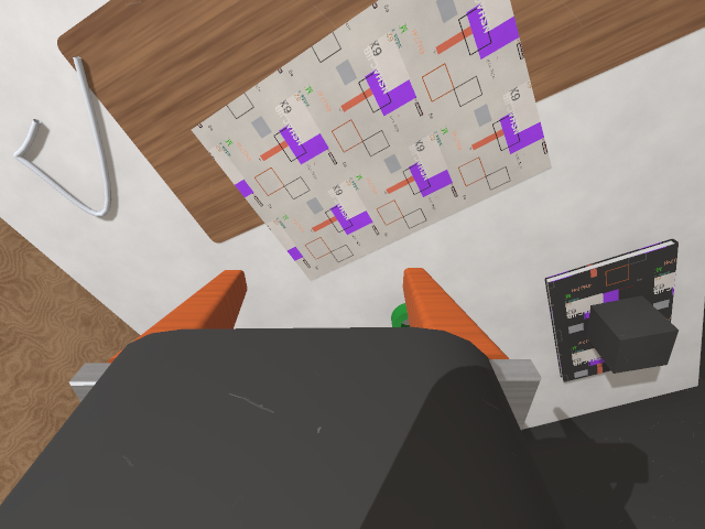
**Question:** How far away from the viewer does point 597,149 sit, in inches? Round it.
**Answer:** 14

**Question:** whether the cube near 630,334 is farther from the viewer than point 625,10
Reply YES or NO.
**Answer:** YES.

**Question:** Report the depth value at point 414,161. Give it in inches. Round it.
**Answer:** 14

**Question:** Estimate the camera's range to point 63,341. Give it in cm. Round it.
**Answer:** 50

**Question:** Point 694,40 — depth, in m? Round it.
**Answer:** 0.30

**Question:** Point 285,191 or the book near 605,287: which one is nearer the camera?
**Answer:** point 285,191

